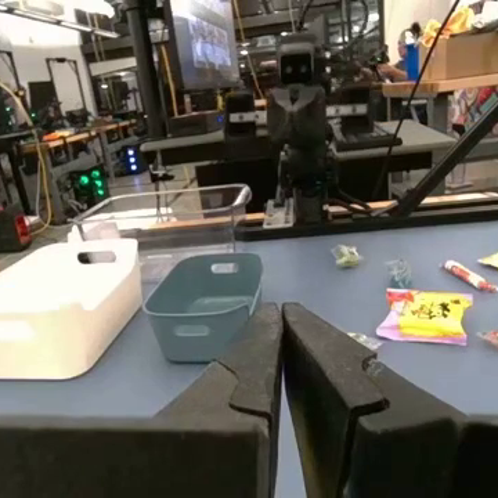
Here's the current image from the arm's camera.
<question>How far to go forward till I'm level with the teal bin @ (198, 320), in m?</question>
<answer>roughly 0.263 m</answer>
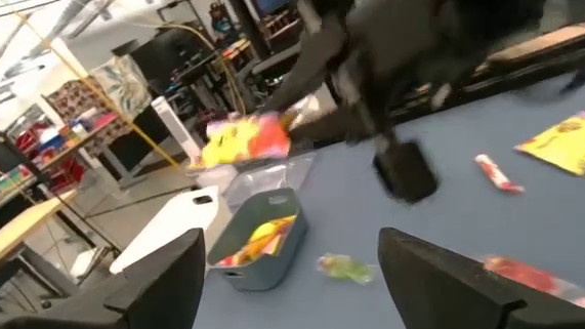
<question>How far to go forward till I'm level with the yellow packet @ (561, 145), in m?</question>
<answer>roughly 0.263 m</answer>
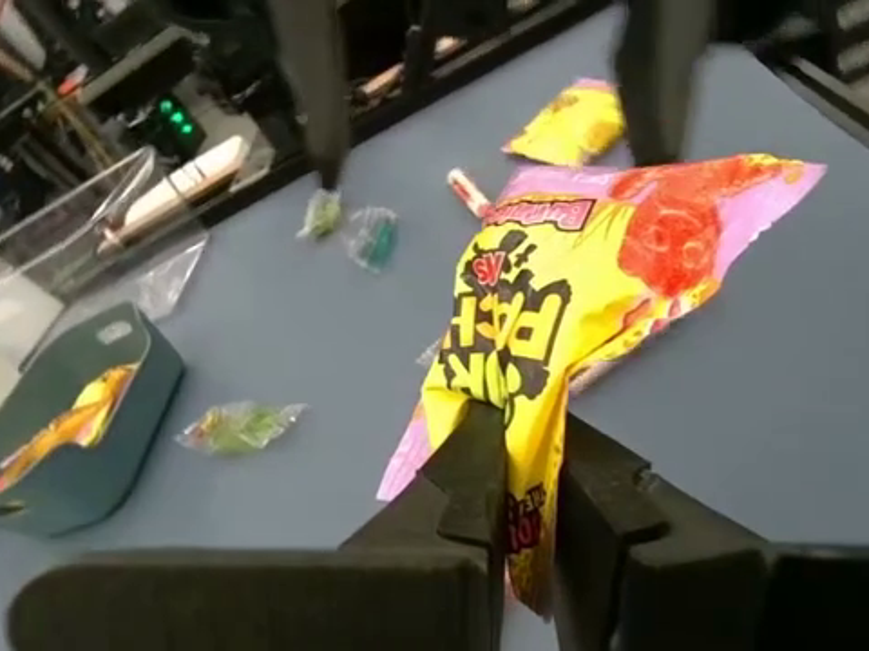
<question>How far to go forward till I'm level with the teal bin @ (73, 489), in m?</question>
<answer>roughly 0.182 m</answer>
